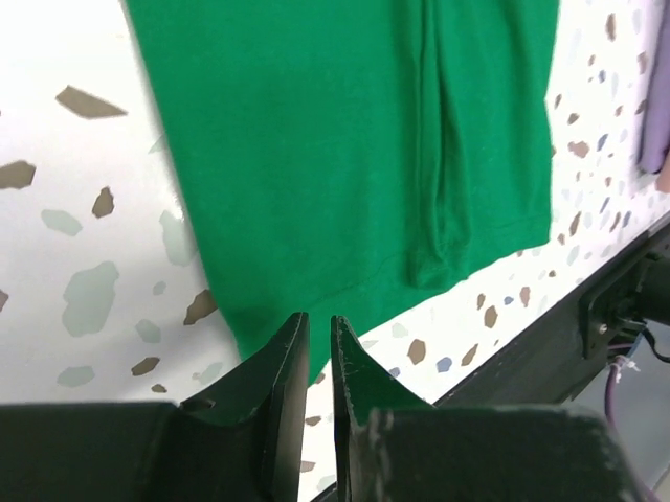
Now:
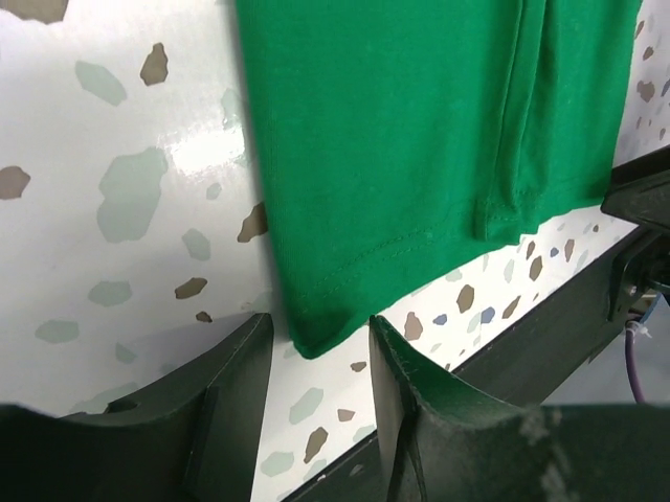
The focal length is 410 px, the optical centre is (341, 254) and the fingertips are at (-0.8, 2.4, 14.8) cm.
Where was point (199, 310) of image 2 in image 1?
[154, 383]
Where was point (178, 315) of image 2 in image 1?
[136, 388]
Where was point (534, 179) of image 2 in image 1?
[459, 231]
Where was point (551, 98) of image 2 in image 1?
[461, 163]
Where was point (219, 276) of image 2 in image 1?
[170, 354]
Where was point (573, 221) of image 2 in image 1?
[524, 269]
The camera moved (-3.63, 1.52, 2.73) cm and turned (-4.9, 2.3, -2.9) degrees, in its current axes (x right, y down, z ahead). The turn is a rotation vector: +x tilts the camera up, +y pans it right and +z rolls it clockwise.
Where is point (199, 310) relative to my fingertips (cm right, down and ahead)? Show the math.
Match in image 1: (154, 383)
Lens distortion: small
Without the rotation = (154, 383) rotated by (4.9, -2.3, 2.9) degrees = (133, 338)
Parallax in x = 133 - 199 = -66 px
Pixels from centre = 133 - 341 = -208 px
Depth = (focal length × move right - pixels from centre × move ahead) / parallax = (410 × (-3.63) - (-208) × 2.73) / (-66) = (-1488.3 - (-567.84)) / (-66) = -920.46 / (-66) = 13.9 cm
Right of the camera = (x - centre x) × depth / focal length = (199 - 341) × 13.9 / 410 = -4.8 cm
Down from the camera = (y - centre y) × depth / focal length = (310 - 254) × 13.9 / 410 = 1.9 cm
From the fingertips = (right, down, depth) - fingertips = (-4.8, 1.9, 13.9) - (-0.8, 2.4, 14.8) = (-4.0, -0.5, -0.9) cm
Between the fingers? maybe
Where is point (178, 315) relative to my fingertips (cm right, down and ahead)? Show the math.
Match in image 1: (136, 388)
Lens distortion: small
Without the rotation = (136, 388) rotated by (4.9, -2.3, 2.9) degrees = (114, 342)
Parallax in x = 114 - 178 = -64 px
Pixels from centre = 114 - 341 = -227 px
Depth = (focal length × move right - pixels from centre × move ahead) / parallax = (410 × (-3.63) - (-227) × 2.73) / (-64) = (-1488.3 - (-619.71)) / (-64) = -868.59 / (-64) = 13.6 cm
Right of the camera = (x - centre x) × depth / focal length = (178 - 341) × 13.6 / 410 = -5.4 cm
Down from the camera = (y - centre y) × depth / focal length = (315 - 254) × 13.6 / 410 = 2.0 cm
From the fingertips = (right, down, depth) - fingertips = (-5.4, 2.0, 13.6) - (-0.8, 2.4, 14.8) = (-4.6, -0.4, -1.2) cm
Between the fingers? maybe
